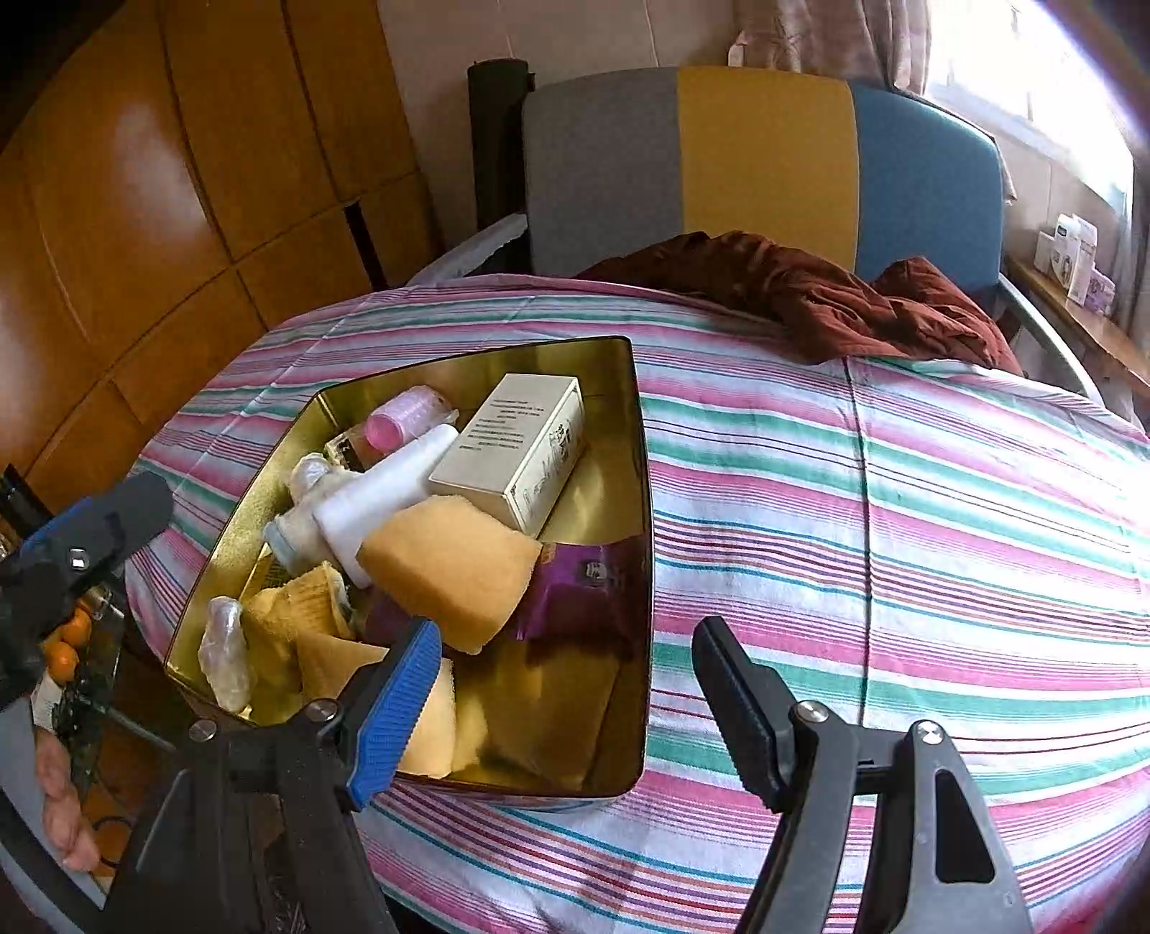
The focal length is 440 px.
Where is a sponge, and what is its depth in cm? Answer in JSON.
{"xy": [452, 568], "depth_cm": 17.8}
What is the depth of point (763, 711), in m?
0.071
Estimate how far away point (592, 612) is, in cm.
19.1
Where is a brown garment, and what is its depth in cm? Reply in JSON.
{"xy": [826, 295], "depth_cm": 31.7}
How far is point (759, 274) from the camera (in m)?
0.355
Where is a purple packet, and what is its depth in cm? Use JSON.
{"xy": [582, 583], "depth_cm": 19.1}
